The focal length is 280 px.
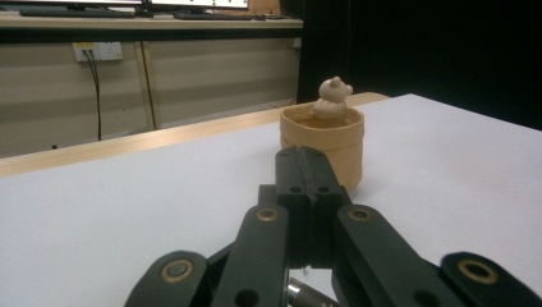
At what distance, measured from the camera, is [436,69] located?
1.054 m

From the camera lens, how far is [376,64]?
1299 mm

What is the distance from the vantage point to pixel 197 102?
4.941 ft

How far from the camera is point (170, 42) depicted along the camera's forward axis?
4.280 feet

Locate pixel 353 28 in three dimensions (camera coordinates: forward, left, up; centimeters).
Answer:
(137.7, -41.6, 62.2)

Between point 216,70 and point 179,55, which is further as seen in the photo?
point 216,70

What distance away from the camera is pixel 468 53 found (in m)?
0.946

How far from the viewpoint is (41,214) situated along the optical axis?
0.748ft

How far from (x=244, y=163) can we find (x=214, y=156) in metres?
0.039

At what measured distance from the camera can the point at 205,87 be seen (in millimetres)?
1494

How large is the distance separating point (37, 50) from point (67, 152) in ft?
3.209

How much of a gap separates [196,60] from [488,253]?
1425 millimetres

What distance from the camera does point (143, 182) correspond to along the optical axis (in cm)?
27.6

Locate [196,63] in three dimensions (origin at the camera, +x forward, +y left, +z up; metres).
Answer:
(1.413, 0.378, 0.459)

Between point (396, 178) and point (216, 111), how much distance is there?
139.3cm

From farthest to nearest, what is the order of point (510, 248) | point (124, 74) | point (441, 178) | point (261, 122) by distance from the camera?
point (124, 74), point (261, 122), point (441, 178), point (510, 248)

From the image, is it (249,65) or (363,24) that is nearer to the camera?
(363,24)
